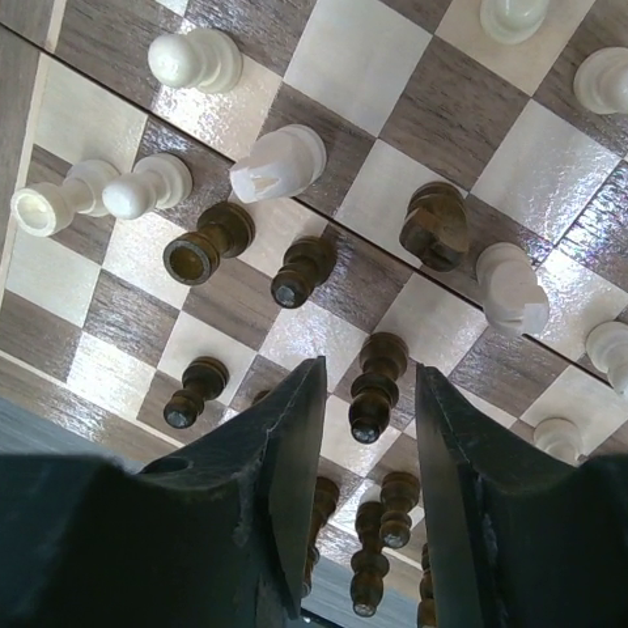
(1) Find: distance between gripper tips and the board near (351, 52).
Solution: about 8.8 cm
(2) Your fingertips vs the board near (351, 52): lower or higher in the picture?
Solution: lower
